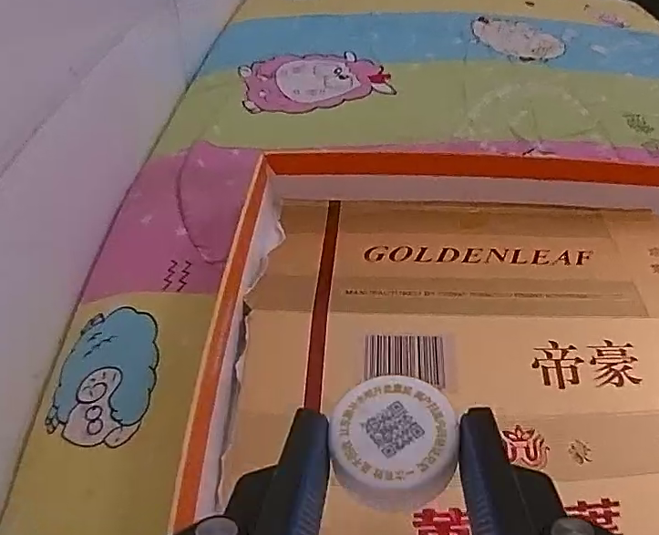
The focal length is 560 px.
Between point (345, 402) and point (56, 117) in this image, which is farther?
point (56, 117)

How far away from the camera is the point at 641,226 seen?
27.7cm

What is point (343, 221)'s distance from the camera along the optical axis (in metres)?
0.290

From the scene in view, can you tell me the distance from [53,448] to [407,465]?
16.7 cm

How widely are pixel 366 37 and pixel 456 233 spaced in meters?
0.280

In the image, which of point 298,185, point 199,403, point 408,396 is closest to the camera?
point 408,396

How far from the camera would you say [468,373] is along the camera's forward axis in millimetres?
214

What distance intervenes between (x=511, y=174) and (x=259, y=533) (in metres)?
0.243

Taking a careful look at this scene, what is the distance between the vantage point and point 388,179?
0.289 meters

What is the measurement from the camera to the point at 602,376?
0.207m

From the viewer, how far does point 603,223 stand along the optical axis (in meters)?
0.278

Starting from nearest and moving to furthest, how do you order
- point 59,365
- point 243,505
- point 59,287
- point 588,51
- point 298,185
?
point 243,505, point 59,365, point 59,287, point 298,185, point 588,51

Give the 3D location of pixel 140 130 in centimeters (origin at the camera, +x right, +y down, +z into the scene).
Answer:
(-13.2, -9.4, 36.4)

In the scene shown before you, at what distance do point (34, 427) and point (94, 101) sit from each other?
184mm

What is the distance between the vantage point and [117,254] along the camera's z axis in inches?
11.48

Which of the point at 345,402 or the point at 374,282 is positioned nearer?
the point at 345,402

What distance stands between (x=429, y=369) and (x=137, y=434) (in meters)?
0.122

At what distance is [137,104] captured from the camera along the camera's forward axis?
0.357 m

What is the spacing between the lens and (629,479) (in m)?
0.178

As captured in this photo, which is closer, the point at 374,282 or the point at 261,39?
the point at 374,282

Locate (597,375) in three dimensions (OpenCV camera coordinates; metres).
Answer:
(0.109, 0.045, 0.208)

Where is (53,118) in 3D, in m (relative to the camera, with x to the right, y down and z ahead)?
(-0.143, -0.076, 0.256)

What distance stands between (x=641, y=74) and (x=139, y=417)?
0.476 meters
